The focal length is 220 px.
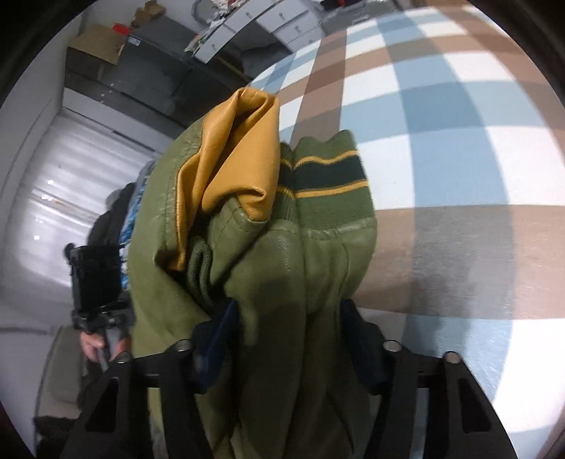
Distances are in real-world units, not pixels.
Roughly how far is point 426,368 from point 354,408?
2.13 inches

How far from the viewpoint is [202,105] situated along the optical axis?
1649mm

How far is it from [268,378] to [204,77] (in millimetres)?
1992

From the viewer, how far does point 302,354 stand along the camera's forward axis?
101 millimetres

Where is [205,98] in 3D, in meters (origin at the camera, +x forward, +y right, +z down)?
(1.559, -0.766, -1.311)

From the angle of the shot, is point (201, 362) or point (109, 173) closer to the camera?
point (201, 362)

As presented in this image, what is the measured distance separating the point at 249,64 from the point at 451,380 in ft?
6.561

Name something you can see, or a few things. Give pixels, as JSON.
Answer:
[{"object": "striped knit cuff", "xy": [328, 179]}, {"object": "dark cabinet", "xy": [148, 71]}, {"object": "cardboard box", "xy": [95, 46]}, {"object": "checked bedcover", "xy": [441, 105]}]

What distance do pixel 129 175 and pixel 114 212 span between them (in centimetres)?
152.6

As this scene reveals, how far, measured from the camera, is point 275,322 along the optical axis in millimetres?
104

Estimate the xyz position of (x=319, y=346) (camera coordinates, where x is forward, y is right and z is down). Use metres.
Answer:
(0.106, 0.016, 0.056)

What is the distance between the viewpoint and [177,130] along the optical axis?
2.028 m

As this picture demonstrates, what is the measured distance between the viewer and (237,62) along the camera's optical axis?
1.329 meters

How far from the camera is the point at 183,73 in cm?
122.9

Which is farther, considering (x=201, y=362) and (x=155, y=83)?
(x=155, y=83)

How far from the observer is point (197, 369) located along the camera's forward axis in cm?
6.5

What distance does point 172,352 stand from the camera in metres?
0.068

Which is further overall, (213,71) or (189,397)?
(213,71)
